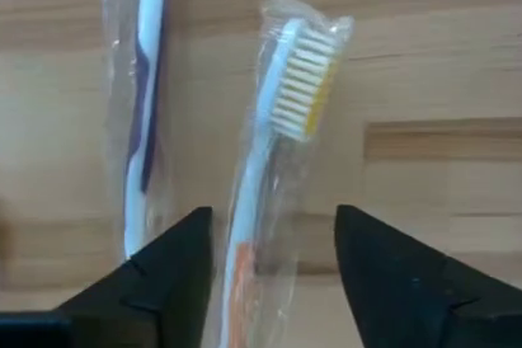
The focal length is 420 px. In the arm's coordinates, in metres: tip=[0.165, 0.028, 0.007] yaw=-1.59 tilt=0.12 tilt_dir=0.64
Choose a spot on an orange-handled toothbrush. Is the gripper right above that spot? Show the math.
Orange-handled toothbrush: at (255, 184)
Spot straight below the gripper: (283, 204)
Offset right in the picture: about -0.008 m
Offset up in the picture: about 0.007 m
Picture right, in the arm's axes = (cos(yaw), sin(yaw)) = (cos(-1.59), sin(-1.59)) = (-0.019, -1.000)
Picture up, in the arm's axes = (-sin(yaw), cos(yaw)) = (1.000, -0.019)
Move = offset right * picture right + offset up * picture up = -0.008 * (-0.019, -1.000) + 0.007 * (1.000, -0.019) = (0.007, 0.008) m
Target = tip + move = (0.165, 0.028) + (0.007, 0.008) = (0.172, 0.036) m
Distance to move = sqrt(0.007^2 + 0.008^2) = 0.011 m
Lined up (within 0.02 m)? 0.011 < 0.02, so yes
